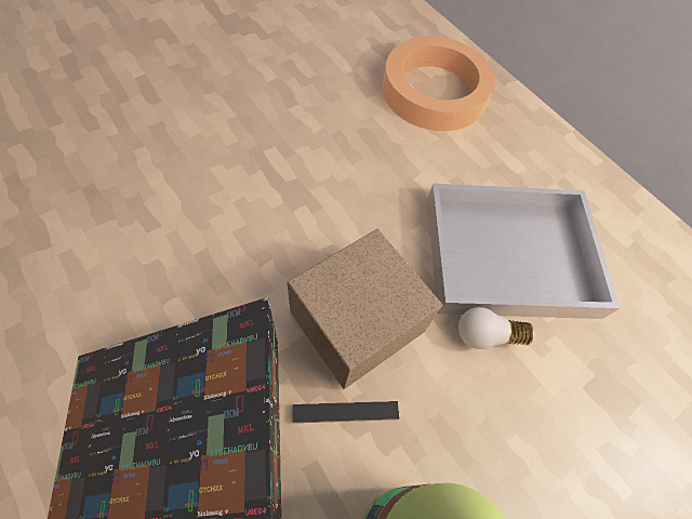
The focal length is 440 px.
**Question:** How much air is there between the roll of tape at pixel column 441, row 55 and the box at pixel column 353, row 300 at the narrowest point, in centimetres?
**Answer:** 16

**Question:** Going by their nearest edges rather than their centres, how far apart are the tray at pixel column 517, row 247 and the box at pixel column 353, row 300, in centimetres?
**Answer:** 2

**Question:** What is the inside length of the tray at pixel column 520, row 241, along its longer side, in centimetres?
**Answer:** 12

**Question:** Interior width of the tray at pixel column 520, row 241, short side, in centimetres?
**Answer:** 10

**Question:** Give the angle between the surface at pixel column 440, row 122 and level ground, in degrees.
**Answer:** 90

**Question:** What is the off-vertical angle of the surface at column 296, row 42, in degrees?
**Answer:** 90

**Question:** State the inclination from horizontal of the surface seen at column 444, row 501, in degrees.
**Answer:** 61

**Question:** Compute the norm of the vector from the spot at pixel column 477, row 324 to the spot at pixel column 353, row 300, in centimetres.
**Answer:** 9

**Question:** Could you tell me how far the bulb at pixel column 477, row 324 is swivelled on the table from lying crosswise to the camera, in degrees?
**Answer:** 6

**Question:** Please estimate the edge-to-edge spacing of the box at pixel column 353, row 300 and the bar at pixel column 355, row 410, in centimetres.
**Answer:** 1

